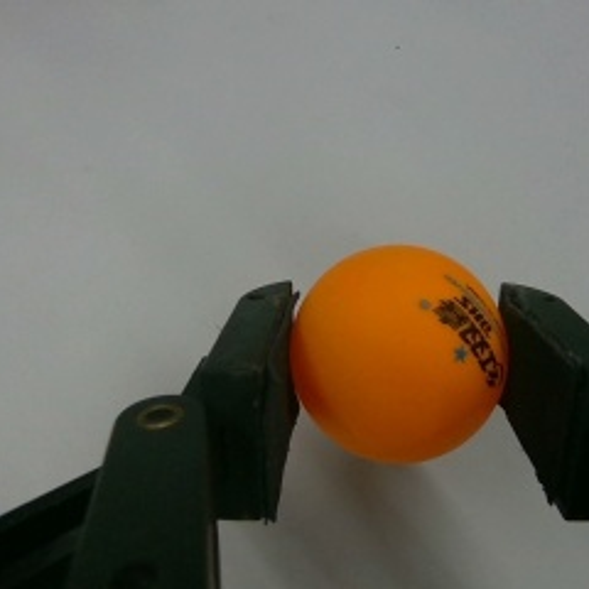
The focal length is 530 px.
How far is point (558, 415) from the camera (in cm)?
7.7
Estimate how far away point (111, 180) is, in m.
0.159
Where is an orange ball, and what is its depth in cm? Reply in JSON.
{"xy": [398, 334], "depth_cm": 7.9}
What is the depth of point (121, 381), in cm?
13.3
